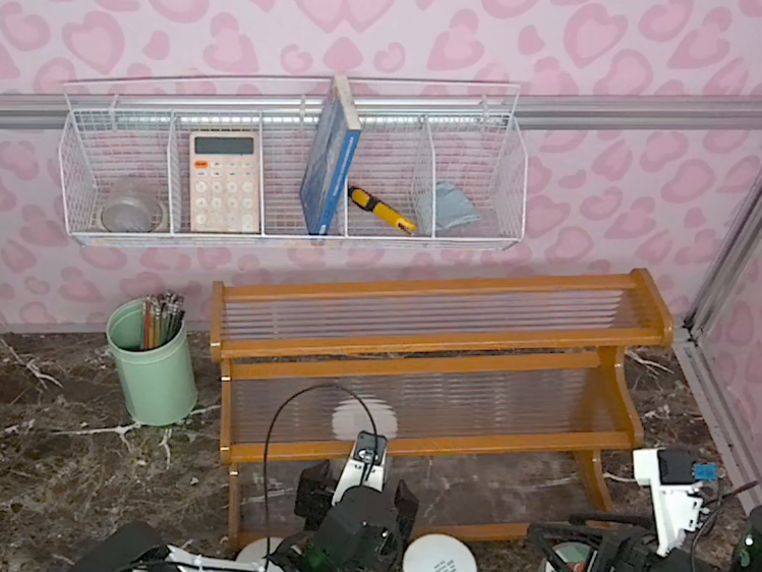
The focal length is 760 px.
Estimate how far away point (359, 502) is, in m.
0.738
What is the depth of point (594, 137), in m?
1.026
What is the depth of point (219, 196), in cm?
96.4
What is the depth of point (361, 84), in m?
0.968
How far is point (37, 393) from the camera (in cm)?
115.7
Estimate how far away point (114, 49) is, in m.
0.935
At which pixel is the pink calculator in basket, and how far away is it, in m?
(225, 166), 0.956 m
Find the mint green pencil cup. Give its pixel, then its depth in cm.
(159, 383), 107.6 cm
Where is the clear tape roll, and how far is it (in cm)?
(126, 214), 97.9 cm
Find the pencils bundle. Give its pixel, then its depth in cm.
(163, 312), 101.2 cm
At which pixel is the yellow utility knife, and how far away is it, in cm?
(356, 194), 100.1 cm
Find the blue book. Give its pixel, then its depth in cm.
(331, 167), 89.7 cm
